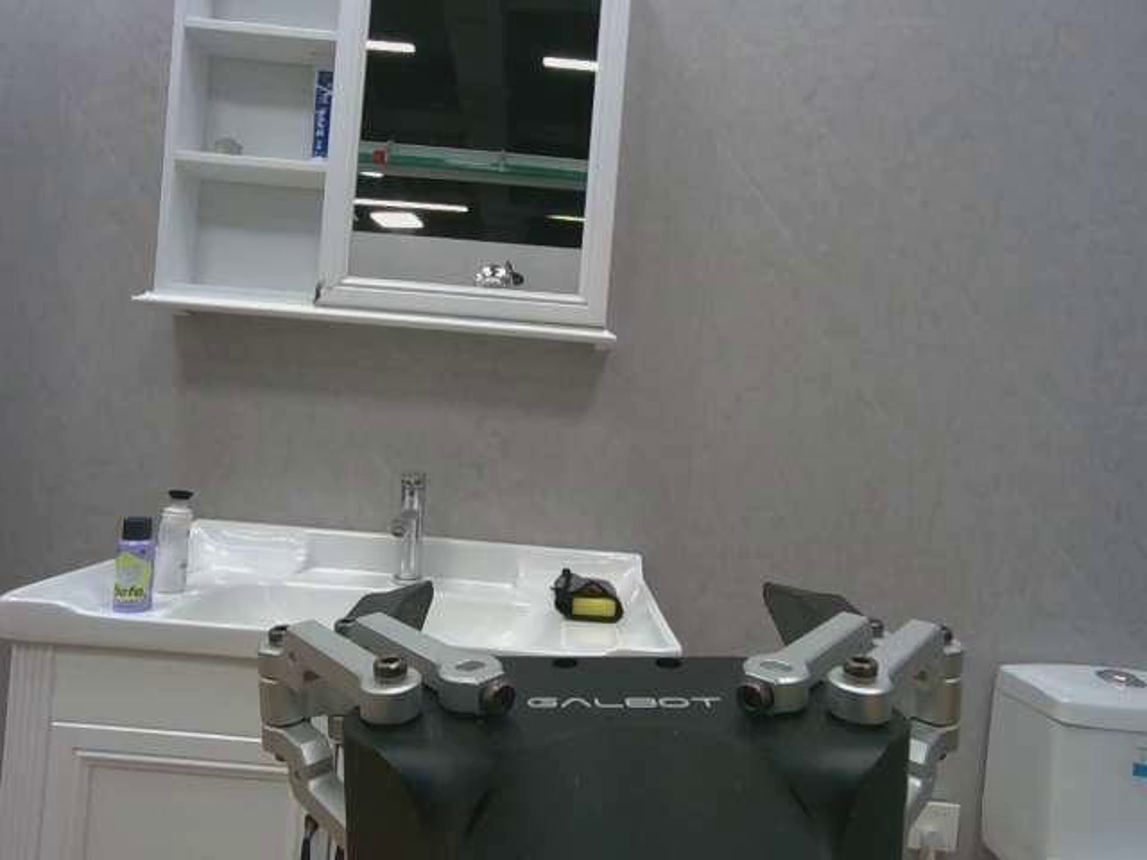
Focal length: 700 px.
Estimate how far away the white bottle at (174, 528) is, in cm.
101.9
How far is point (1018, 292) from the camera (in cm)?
124.7
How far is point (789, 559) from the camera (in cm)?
127.1
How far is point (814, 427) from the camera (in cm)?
125.3
